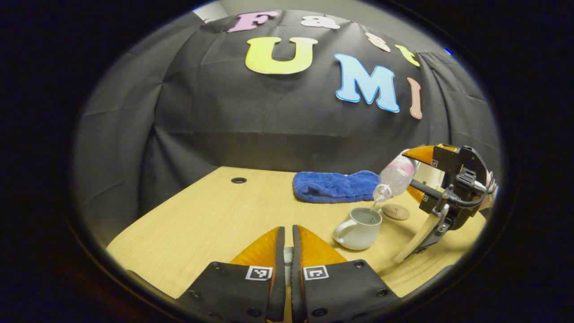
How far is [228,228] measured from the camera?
0.249 meters

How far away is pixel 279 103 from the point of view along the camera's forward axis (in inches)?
21.72

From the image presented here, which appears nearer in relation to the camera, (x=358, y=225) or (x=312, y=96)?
(x=358, y=225)

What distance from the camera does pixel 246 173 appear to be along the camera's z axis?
58.6 centimetres

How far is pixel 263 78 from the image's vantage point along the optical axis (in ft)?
1.668

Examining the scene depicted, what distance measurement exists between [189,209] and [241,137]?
40.8 centimetres

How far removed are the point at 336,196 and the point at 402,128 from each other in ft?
2.047

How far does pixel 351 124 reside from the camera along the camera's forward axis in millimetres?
584

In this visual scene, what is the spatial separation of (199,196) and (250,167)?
0.316m

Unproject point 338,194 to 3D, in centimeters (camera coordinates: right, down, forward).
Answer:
(15.4, 9.7, 40.4)

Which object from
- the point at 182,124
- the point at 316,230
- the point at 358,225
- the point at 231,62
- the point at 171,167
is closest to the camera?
the point at 358,225

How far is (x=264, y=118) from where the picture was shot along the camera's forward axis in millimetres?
567

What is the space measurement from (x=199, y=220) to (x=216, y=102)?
54.0cm

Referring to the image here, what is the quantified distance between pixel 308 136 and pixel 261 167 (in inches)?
10.17

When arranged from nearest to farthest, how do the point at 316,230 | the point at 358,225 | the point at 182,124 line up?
the point at 358,225
the point at 316,230
the point at 182,124

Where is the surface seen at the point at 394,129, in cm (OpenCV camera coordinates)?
(57.2, -22.1, 58.4)

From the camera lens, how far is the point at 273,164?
63.9cm

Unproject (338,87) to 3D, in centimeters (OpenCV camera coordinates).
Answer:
(23.2, -40.7, 53.3)

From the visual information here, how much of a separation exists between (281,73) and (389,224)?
0.726 meters

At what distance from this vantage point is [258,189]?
457mm

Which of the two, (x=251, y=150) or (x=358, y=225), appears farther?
(x=251, y=150)

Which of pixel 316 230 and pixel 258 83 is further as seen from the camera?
pixel 258 83

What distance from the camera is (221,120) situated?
552 mm
